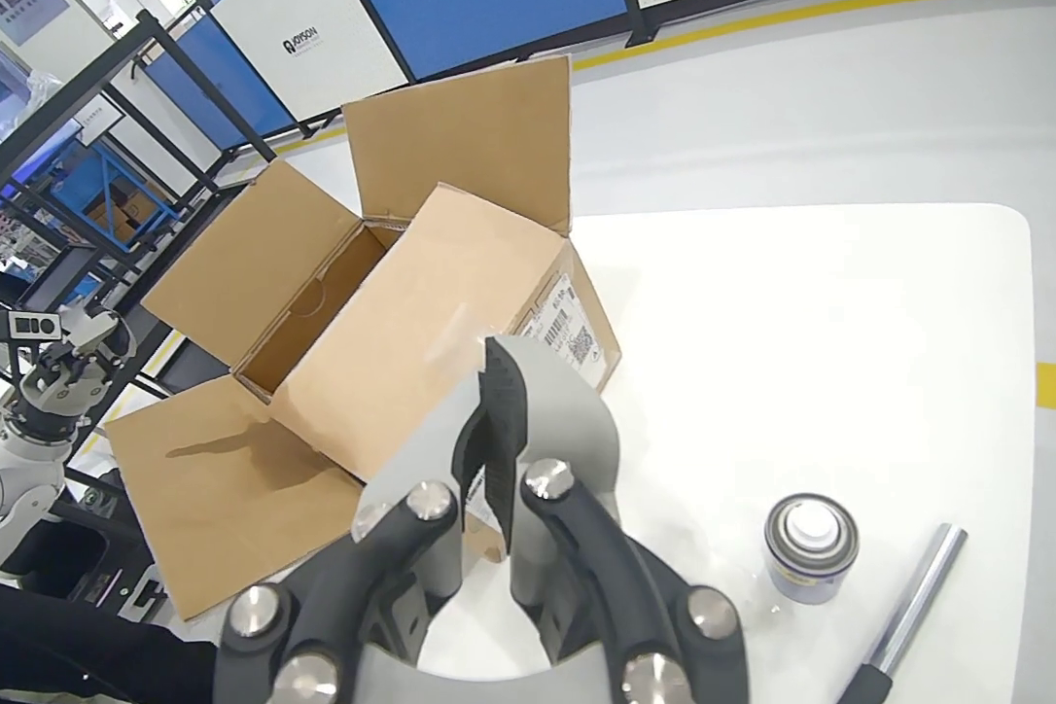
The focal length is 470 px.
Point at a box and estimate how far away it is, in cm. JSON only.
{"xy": [311, 297], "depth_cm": 55.5}
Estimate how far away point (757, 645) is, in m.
0.302
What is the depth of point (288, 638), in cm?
6.7
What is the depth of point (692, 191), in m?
1.469
